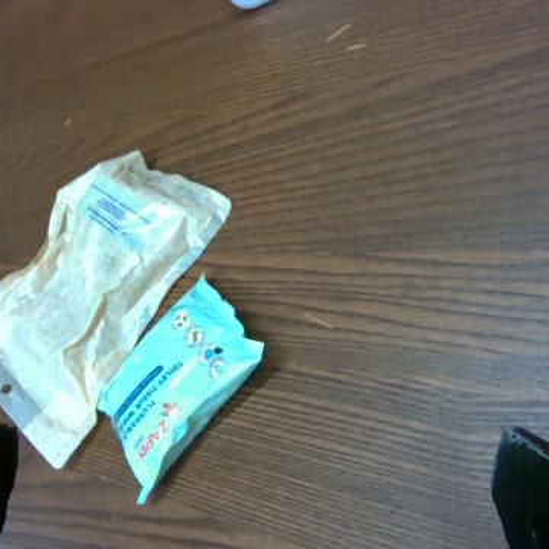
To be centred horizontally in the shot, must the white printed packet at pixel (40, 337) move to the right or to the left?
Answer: right
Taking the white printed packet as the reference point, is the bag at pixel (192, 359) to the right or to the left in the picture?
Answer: right
